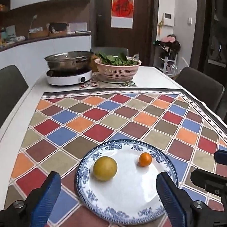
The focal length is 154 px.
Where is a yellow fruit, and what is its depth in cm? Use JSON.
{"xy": [104, 168], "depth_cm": 29.2}
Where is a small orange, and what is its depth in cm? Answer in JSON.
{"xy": [145, 159], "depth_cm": 33.3}
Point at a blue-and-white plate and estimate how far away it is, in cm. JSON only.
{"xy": [130, 213], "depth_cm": 24.8}
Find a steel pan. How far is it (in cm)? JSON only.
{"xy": [69, 69], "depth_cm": 68.5}
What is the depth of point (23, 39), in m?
1.50
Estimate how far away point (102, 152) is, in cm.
36.9
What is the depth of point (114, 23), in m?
1.85
